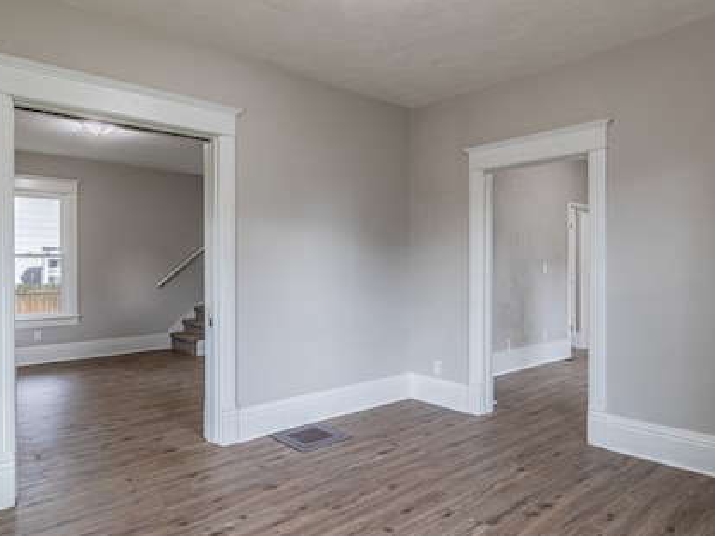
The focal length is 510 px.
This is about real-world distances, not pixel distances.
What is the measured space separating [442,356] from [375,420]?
2.91ft

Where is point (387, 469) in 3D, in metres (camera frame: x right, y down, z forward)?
(0.17, 1.26, 3.24)

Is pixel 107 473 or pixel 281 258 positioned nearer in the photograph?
pixel 107 473

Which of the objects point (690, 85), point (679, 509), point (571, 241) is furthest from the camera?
point (571, 241)

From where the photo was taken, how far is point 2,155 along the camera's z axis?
97.4 inches

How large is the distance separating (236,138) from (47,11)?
4.32ft

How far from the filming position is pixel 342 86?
422 cm

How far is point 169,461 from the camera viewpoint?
10.6 ft

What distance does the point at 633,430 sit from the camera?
364 centimetres

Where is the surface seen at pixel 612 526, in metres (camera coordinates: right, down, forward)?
(1.23, 1.27, 2.66)

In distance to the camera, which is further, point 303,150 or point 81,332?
point 81,332

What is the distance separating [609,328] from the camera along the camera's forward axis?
3.73 meters

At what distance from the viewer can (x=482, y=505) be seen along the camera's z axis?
9.22 ft

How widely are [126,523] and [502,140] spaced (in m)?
3.70

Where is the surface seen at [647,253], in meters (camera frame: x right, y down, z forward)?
(1.86, -0.09, 3.56)

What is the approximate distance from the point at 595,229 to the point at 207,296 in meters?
2.76

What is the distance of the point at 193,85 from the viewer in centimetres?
329

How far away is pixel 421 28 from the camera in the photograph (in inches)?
127

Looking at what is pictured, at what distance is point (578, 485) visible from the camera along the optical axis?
3.13 m

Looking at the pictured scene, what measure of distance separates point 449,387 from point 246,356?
1922 millimetres

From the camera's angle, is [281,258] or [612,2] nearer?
[612,2]

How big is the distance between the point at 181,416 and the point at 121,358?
3010 millimetres

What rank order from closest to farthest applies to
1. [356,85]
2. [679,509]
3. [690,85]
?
[679,509]
[690,85]
[356,85]
